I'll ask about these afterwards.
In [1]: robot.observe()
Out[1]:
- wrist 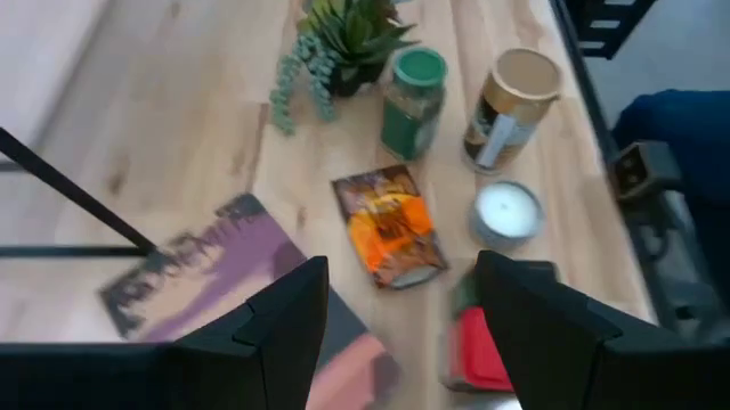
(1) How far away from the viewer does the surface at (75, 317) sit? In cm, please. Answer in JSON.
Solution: {"answer_cm": 30.5}
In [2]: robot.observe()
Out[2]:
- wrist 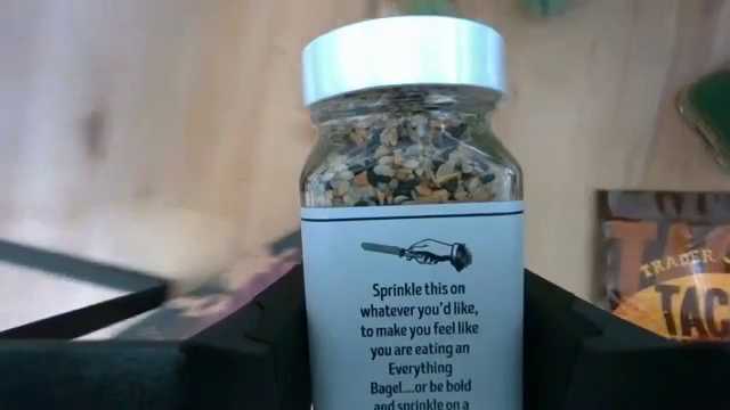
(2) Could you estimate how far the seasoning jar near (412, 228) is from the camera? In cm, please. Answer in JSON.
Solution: {"answer_cm": 6.7}
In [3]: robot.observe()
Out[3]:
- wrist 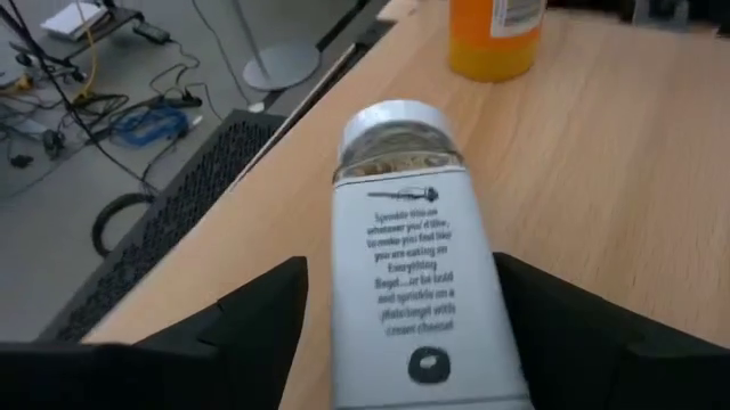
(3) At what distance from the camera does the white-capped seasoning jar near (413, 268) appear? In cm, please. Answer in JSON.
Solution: {"answer_cm": 9.1}
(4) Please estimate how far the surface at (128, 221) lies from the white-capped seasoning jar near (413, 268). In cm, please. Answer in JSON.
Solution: {"answer_cm": 160.6}
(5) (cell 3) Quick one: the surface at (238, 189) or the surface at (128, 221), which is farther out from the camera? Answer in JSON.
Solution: {"answer": "surface at (128, 221)"}
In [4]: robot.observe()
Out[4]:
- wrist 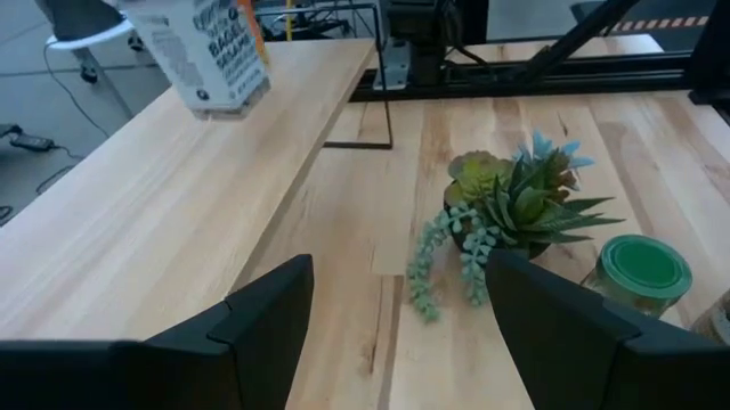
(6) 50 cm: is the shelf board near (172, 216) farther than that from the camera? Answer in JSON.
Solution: {"answer": false}
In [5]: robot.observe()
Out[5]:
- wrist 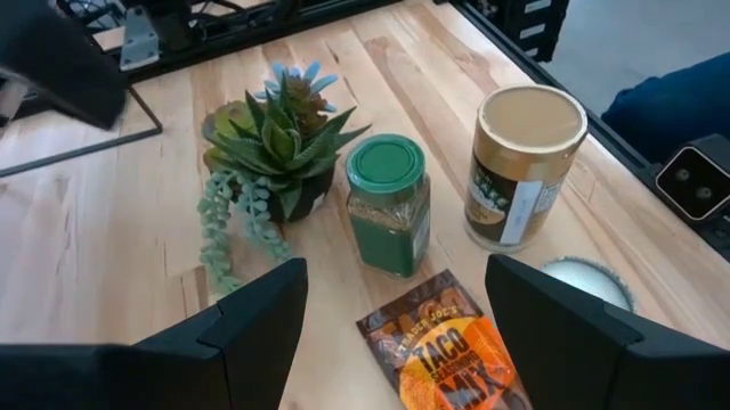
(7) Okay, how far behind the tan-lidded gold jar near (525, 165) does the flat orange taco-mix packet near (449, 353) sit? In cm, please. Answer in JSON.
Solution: {"answer_cm": 3.6}
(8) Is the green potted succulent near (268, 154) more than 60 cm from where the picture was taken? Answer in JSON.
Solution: {"answer": false}
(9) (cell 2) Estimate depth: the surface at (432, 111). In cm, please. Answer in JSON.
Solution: {"answer_cm": 6.9}
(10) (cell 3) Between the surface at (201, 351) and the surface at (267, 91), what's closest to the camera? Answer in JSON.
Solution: {"answer": "surface at (201, 351)"}
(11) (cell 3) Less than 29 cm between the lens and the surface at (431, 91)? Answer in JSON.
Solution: {"answer": true}
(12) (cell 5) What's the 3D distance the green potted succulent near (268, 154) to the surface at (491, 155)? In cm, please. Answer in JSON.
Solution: {"answer_cm": 14.4}
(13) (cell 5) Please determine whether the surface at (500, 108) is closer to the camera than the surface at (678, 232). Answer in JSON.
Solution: {"answer": true}
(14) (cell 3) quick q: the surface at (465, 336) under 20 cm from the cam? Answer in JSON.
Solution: {"answer": true}
